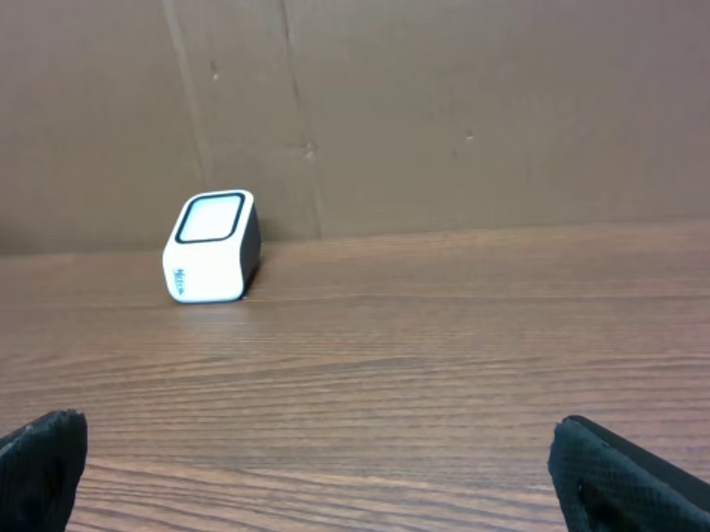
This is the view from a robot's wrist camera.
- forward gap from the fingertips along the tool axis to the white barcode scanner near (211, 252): 400 millimeters
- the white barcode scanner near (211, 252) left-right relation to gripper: left
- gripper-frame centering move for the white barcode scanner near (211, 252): left by 117 millimeters; down by 137 millimeters
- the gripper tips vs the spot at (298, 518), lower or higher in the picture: higher
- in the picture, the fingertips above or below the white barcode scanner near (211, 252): below
